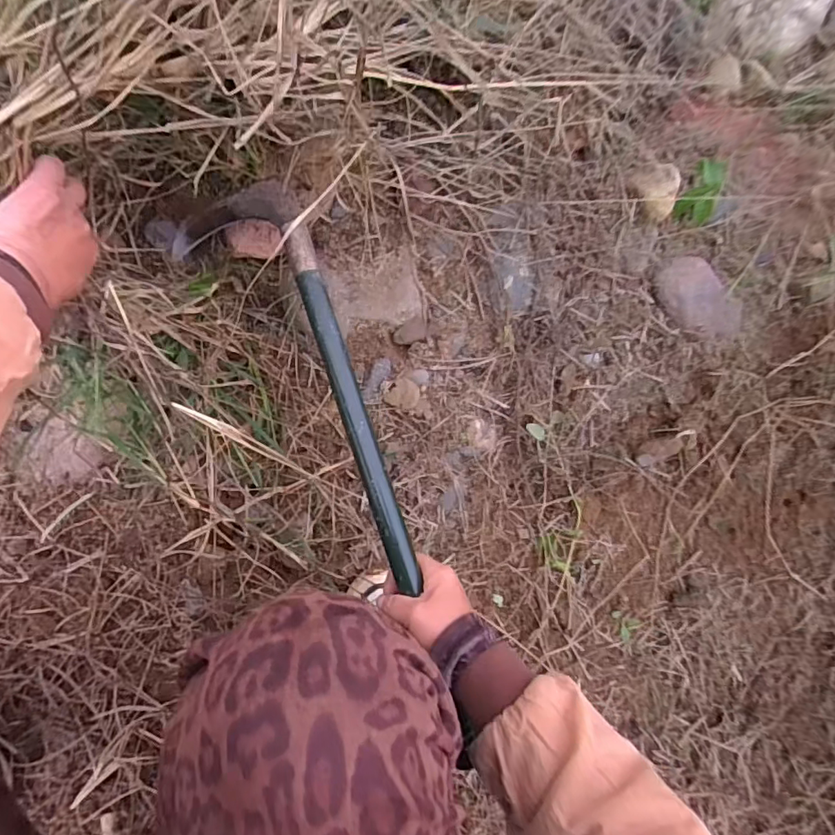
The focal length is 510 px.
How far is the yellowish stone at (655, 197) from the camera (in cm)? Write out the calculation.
Opposite edges: (656, 163), (656, 224)
Actual span ≈ 7.4 cm
Apparent span = 224 − 163 = 61 px
Distance from the camera = focal length × actual span / apparent span = 510 × 7.4 / 61 = 61.9 cm
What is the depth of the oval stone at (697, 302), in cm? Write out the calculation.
Opposite edges: (665, 261), (729, 339)
Actual span ≈ 12.6 cm
Apparent span = √((729 − 665)² + (339 − 261)²) = 101 px
Distance from the camera = focal length × actual span / apparent span = 510 × 12.6 / 101 = 63.6 cm
